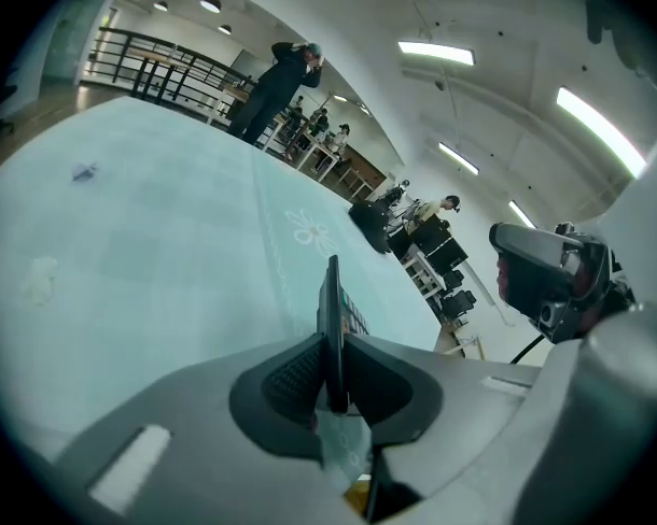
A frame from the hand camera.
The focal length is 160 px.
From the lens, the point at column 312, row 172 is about three hundred ninety-six centimetres away.
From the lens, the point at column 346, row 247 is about forty-six centimetres away.
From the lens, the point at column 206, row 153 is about twenty-eight centimetres away.
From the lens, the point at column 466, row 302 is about three hundred six centimetres away.
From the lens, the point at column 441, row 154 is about three hundred ninety-four centimetres away.
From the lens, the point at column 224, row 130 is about two hundred centimetres away.
